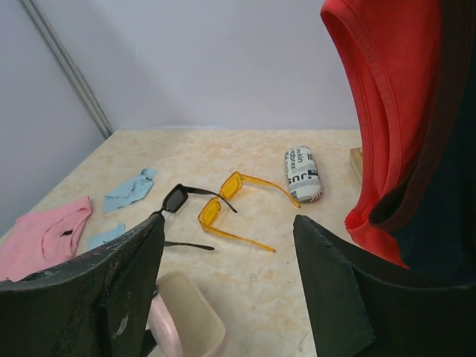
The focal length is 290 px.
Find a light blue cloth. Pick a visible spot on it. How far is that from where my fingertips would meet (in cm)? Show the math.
Where the fingertips would meet: at (230, 220), depth: about 14.9 cm
Light blue cloth: at (136, 189), depth: about 72.2 cm
Ahead = object depth - fingertip depth = 72.2 - 14.9 = 57.3 cm
Right of the fingertips: about -24.8 cm
Down from the fingertips: about 0.1 cm
Total distance = sqrt(ahead^2 + right^2 + down^2) = sqrt(57.3^2 + (-24.8)^2 + 0.1^2) = 62.4 cm
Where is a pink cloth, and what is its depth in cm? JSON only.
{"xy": [42, 242], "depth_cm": 62.7}
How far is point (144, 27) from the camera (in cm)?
73.0
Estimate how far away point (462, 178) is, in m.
0.243
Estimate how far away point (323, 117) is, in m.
0.726
